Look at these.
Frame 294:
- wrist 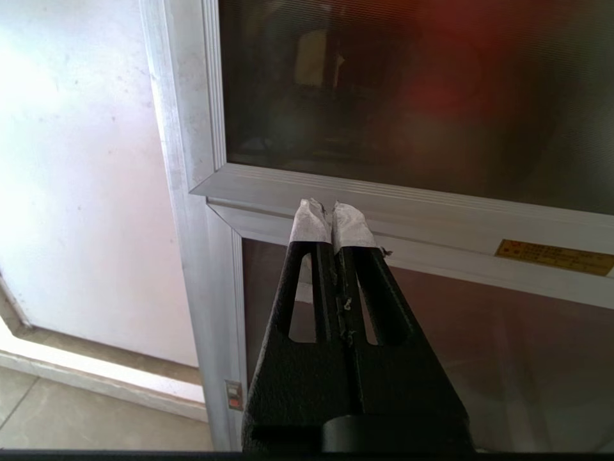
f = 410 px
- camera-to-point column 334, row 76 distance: 29 cm
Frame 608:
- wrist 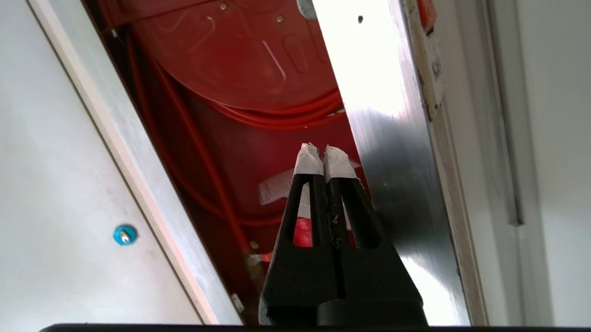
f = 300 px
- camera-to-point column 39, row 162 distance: 61 cm
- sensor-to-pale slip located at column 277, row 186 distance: 56 cm
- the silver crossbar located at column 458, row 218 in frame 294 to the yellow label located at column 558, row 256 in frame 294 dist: 8 cm
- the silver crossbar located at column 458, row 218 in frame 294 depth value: 32 cm
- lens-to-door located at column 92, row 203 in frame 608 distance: 65 cm
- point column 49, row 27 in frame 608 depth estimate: 53 cm
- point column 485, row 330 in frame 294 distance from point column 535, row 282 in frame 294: 8 cm
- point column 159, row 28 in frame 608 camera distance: 48 cm
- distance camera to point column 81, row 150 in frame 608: 62 cm
